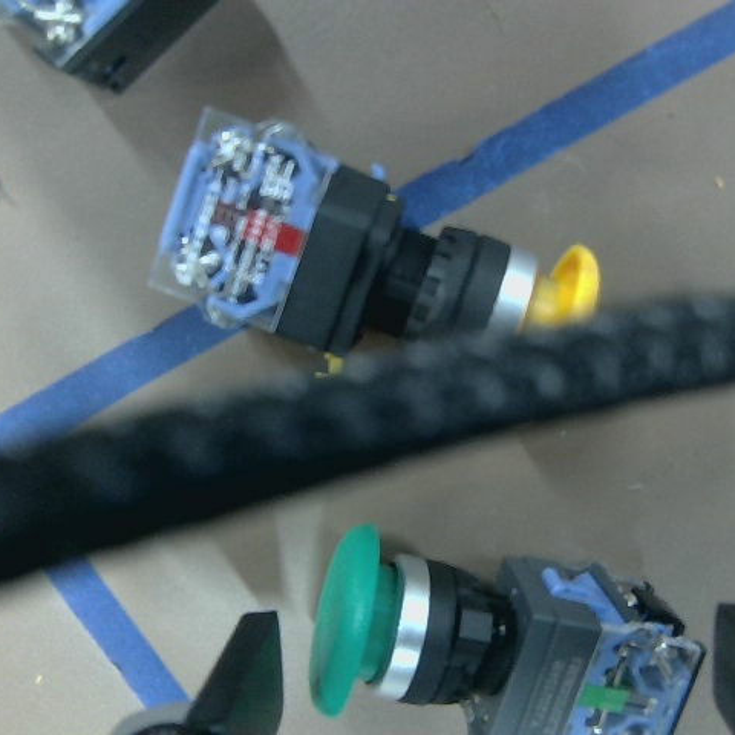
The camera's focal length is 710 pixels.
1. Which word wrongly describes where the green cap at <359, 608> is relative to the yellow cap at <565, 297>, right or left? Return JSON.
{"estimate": "right"}
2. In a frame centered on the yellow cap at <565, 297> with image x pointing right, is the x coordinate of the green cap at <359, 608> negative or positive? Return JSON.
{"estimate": "negative"}
